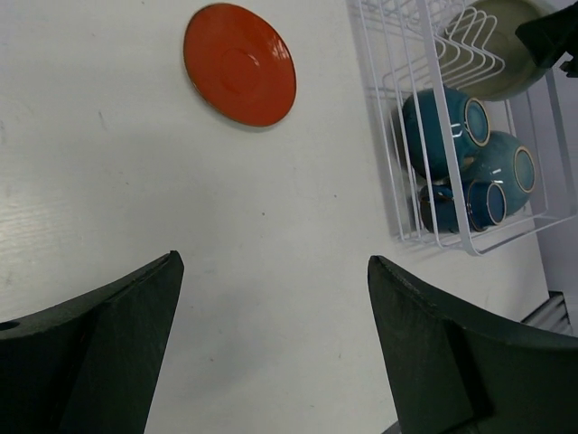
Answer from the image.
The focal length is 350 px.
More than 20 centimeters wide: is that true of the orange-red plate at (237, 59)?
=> No.
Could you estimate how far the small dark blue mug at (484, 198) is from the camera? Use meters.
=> The camera is 0.396 meters from the small dark blue mug at (484, 198).
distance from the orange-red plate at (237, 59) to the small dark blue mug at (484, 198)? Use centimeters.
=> About 30.6 centimeters.
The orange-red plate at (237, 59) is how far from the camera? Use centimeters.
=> Looks like 34.5 centimeters.
